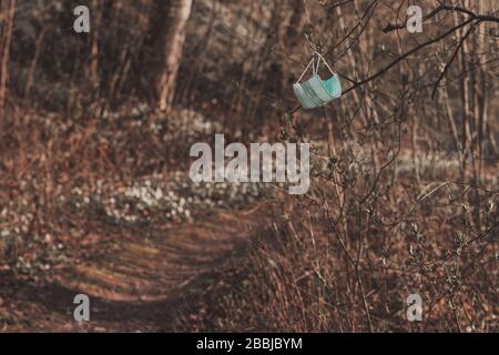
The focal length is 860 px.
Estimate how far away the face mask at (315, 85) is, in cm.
472.1
